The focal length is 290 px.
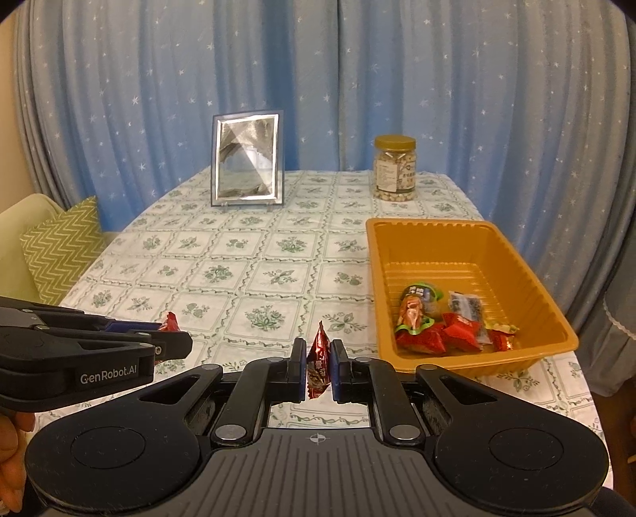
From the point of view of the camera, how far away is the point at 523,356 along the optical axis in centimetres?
20.9

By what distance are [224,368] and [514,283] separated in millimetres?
370

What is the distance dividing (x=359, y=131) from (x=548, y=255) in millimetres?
963

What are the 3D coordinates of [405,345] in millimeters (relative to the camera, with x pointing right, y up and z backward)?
(94, -75, -300)

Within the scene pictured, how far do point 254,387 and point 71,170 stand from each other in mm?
1472

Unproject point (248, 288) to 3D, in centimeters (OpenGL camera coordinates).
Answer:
(-9.6, -1.8, -41.6)

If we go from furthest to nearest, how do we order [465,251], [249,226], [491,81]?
[491,81] → [249,226] → [465,251]

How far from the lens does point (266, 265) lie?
0.459 metres

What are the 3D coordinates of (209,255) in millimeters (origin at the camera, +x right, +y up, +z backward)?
(-185, 33, -491)

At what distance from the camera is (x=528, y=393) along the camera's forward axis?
0.238 meters

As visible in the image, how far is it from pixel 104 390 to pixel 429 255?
0.439m

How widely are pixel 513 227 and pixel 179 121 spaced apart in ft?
3.930

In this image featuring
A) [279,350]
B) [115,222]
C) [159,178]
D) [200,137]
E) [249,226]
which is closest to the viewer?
[279,350]

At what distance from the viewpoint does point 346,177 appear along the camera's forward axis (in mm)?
783

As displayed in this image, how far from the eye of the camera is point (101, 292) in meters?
0.422

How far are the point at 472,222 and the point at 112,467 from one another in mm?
490

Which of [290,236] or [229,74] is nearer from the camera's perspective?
[290,236]

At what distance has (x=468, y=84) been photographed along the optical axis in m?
0.694

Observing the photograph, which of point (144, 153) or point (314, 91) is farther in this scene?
point (144, 153)

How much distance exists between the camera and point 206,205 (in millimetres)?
670

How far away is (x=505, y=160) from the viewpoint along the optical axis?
31.72 inches

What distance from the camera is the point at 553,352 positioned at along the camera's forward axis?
205 mm
